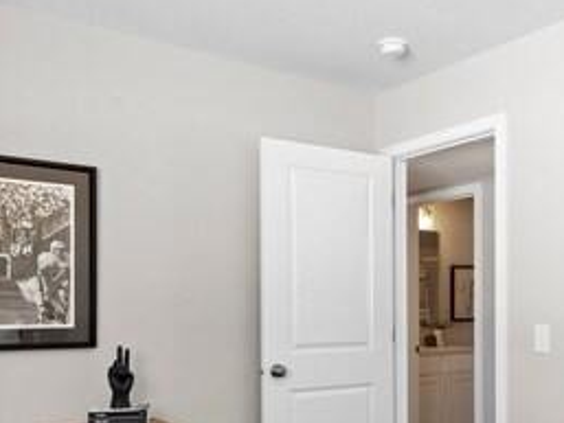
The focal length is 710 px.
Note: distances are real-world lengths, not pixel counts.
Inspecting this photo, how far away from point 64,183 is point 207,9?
3.06ft

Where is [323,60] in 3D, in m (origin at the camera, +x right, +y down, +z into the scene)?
(0.22, -0.72, 3.59)

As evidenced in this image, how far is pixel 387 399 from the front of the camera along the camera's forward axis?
3.73 m

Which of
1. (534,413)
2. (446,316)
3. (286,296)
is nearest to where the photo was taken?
(534,413)

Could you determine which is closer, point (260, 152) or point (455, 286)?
point (260, 152)

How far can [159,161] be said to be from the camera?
3431 mm

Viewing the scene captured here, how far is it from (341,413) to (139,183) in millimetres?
1490

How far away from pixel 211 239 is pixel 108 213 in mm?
492

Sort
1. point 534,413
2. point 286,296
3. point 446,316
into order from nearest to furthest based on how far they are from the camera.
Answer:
point 534,413 → point 286,296 → point 446,316

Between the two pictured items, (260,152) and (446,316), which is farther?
(446,316)

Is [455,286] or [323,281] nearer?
[323,281]

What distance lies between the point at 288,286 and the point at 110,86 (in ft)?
3.92

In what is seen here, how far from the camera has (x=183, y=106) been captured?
3531 millimetres

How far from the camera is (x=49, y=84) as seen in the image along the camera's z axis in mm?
3241

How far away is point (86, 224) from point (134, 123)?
0.52 metres

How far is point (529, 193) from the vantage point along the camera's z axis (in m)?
3.05

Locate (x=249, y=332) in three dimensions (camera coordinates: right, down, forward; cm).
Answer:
(-15, 60, 355)

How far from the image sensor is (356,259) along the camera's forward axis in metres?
3.72

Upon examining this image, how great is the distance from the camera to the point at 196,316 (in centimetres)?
343

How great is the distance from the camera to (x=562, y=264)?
286cm

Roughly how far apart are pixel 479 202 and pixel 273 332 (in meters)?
2.14

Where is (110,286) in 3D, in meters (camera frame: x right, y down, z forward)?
(-0.73, 0.34, 3.24)

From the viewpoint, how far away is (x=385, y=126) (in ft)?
13.2
